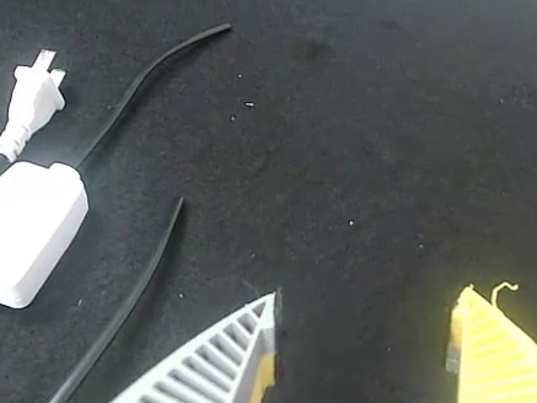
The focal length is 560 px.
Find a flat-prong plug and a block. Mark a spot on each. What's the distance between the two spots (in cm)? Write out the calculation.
Flat-prong plug: pixel (31, 100), depth ≈ 23.1 cm
Block: pixel (12, 229), depth ≈ 19.3 cm
Gap across the image ≈ 5.3 cm
Depth gap = 23.1 - 19.3 = 3.8 cm
Straight-line distance = √(gap across the image² + depth gap²) = √(5.3² + 3.8²) = 6.5 cm
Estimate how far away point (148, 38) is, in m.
0.287
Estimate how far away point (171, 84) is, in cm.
27.2
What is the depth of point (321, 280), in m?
0.227
